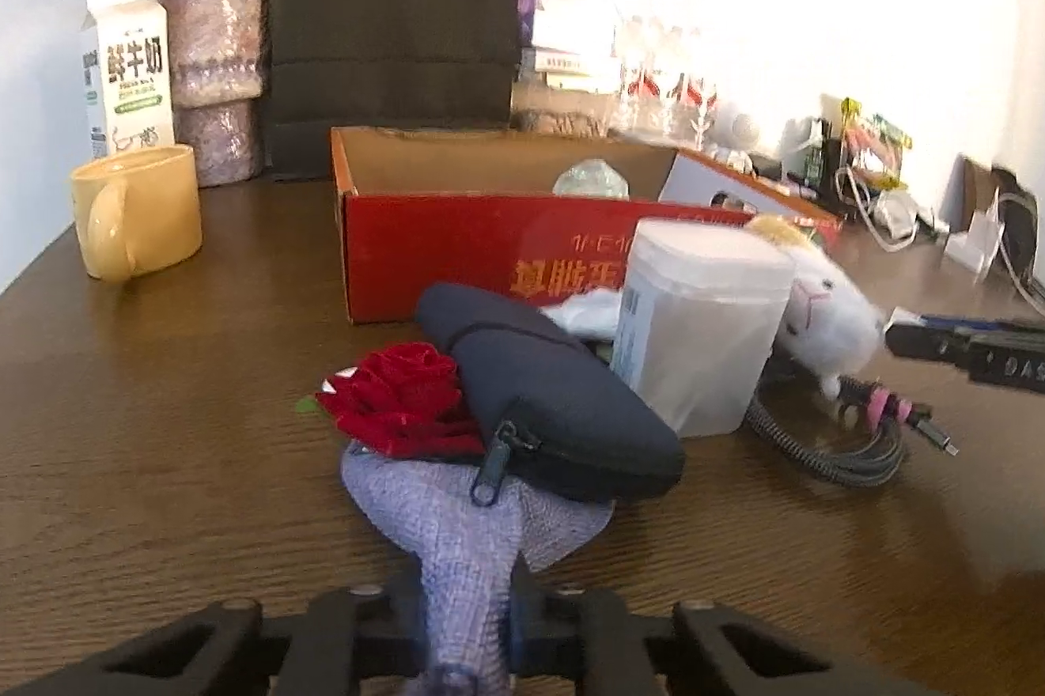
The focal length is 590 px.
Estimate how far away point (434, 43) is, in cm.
53.0
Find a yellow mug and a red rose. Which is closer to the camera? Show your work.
Yellow mug: pixel (137, 203), depth ≈ 33.1 cm
Red rose: pixel (400, 403), depth ≈ 18.6 cm
Comparison: 18.6 < 33.1
Closer: red rose
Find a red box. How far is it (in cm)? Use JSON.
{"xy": [466, 207], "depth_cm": 28.1}
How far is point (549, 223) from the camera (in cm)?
29.7
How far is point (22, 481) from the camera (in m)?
0.195
